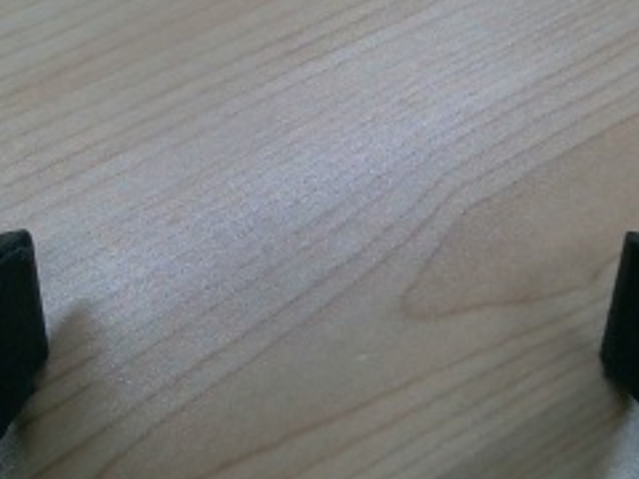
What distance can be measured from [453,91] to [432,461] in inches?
2.84

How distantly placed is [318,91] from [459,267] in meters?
0.045

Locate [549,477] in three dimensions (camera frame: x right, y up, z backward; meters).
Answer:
(0.035, -0.036, -0.093)

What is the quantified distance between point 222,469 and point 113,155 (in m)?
0.061

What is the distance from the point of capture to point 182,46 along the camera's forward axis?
0.121 meters

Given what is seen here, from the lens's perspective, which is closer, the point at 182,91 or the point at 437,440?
the point at 437,440

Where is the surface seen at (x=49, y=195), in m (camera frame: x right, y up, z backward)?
(-0.051, 0.008, -0.105)

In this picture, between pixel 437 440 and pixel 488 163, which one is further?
pixel 488 163

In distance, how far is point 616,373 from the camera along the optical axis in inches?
3.85

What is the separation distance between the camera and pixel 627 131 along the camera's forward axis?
12.1 centimetres

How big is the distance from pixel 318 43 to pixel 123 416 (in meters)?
0.084

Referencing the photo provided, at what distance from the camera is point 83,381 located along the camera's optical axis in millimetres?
92

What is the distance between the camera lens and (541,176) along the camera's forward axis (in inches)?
4.53

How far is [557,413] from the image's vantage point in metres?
0.097

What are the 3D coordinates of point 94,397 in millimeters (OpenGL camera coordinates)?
(-36, -26, -91)

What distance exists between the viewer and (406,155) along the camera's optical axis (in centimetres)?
11.5

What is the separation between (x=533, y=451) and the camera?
0.094m

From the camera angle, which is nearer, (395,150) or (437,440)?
(437,440)

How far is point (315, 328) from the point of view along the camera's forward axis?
0.325ft

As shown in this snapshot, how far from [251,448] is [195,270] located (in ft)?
0.103

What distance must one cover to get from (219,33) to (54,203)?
5.1 centimetres
